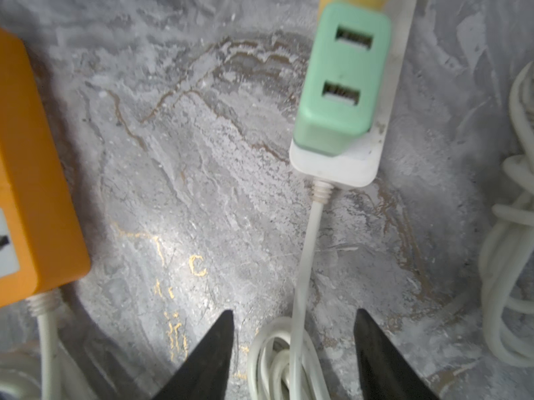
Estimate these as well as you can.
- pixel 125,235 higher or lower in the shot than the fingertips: higher
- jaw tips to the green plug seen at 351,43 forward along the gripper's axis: 2.6 cm
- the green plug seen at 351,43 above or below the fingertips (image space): above
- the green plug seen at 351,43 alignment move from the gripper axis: 1.7 cm to the right, then 9.7 cm up
